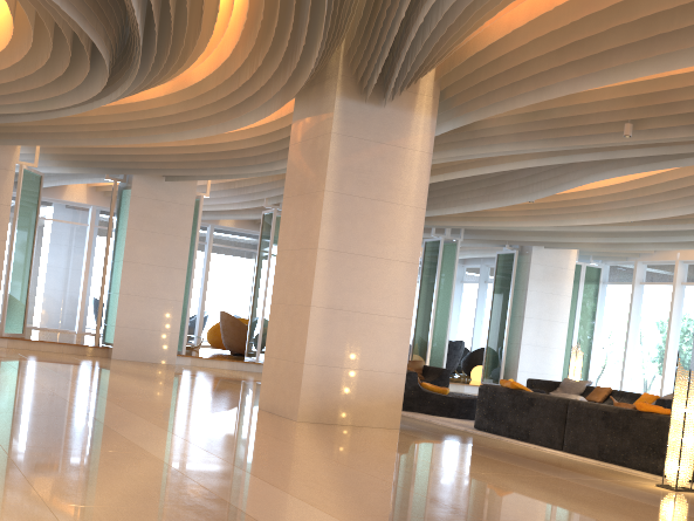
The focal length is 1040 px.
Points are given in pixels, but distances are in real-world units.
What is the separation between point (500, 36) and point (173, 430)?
4.70m

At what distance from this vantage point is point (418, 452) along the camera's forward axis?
9362 mm

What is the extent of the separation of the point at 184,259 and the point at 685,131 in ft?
38.2

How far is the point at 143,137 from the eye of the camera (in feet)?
52.7

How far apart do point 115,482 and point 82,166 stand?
1529 centimetres

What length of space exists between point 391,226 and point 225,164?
7.03 metres

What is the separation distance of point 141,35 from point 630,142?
5487mm

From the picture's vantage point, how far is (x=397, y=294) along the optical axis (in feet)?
38.0

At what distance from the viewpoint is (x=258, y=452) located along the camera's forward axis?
8.00 meters

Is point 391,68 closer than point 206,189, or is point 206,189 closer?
point 391,68

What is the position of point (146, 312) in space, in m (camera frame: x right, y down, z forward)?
(-3.85, 1.00, 20.09)

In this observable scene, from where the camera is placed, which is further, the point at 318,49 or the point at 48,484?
the point at 318,49

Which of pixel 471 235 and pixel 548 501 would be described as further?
pixel 471 235

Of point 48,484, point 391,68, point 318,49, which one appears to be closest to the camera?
point 48,484

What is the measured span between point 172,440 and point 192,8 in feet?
19.0

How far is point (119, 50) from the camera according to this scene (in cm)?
1242

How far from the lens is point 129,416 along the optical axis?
962 centimetres

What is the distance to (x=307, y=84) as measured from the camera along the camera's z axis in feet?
39.4

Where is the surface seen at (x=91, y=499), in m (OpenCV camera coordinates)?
(-1.31, 1.22, 5.28)

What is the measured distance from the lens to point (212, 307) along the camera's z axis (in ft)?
93.8

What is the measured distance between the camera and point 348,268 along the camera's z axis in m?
11.3

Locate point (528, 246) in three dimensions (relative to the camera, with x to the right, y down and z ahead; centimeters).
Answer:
(419, -32, 2395)

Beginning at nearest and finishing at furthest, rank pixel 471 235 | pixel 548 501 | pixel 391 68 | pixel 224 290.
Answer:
1. pixel 548 501
2. pixel 391 68
3. pixel 471 235
4. pixel 224 290
